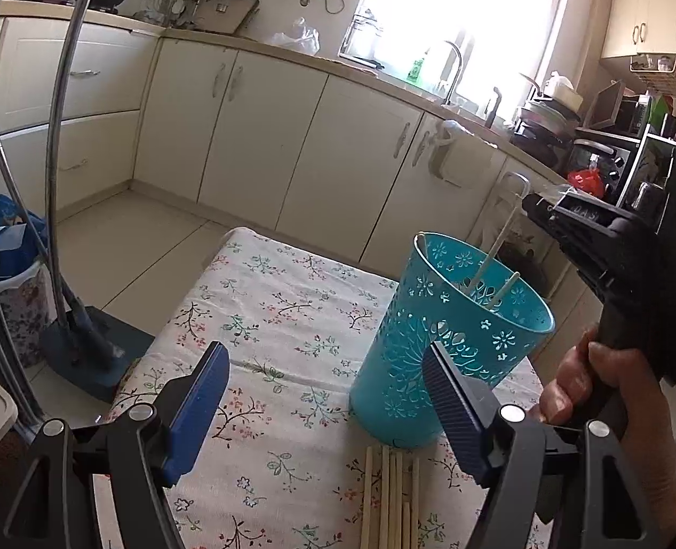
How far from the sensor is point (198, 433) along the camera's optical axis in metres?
0.081

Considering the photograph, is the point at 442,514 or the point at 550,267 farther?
the point at 550,267

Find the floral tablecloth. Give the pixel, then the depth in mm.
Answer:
(272, 319), 350 mm

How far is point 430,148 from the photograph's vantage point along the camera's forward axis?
44.48 inches

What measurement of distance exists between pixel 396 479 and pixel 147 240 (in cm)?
118.4

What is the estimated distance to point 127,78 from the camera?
3.043ft

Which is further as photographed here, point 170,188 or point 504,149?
point 170,188

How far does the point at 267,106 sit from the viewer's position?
111.3 centimetres

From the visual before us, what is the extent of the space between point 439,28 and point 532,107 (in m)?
0.669

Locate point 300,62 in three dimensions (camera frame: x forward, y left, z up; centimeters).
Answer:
(102.4, 13.0, 77.6)

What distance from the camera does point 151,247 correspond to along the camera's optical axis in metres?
1.069

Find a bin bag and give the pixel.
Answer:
(10, 246)

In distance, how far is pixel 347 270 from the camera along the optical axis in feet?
1.660

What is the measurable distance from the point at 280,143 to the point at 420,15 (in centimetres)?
113.8

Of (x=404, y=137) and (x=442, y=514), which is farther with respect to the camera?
(x=404, y=137)

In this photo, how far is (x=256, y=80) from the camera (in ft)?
3.498

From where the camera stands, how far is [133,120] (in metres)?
1.093

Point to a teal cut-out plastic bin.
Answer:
(448, 341)

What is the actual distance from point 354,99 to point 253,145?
0.429 meters

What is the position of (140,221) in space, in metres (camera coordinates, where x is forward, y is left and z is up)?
(1.165, 0.808, 0.211)
